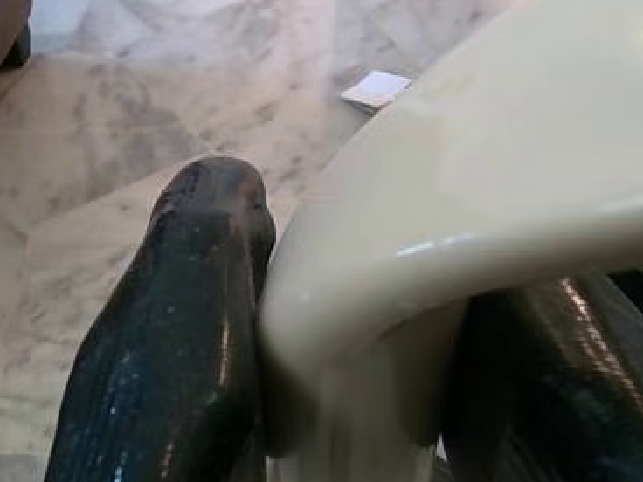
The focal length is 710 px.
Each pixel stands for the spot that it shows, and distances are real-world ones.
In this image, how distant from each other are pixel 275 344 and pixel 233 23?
1361 millimetres

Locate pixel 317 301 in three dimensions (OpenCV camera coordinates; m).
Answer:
(-0.001, 0.005, 0.062)

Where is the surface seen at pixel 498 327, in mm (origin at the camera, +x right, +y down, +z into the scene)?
(17, 8, 70)

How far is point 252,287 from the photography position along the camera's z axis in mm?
67

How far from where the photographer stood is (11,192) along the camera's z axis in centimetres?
102.7

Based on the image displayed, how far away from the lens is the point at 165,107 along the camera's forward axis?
3.846 ft

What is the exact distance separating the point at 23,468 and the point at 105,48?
0.795 m

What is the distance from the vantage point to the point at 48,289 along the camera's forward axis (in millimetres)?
920

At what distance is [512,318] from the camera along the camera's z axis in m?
0.069

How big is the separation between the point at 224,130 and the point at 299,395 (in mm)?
1105

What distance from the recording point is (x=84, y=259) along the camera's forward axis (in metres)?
0.955

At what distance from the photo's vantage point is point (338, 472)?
78 mm

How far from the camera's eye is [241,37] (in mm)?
1315

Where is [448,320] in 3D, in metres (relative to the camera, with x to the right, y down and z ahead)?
(0.012, 0.007, 0.068)

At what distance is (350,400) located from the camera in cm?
6.8

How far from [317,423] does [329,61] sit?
1.252 m
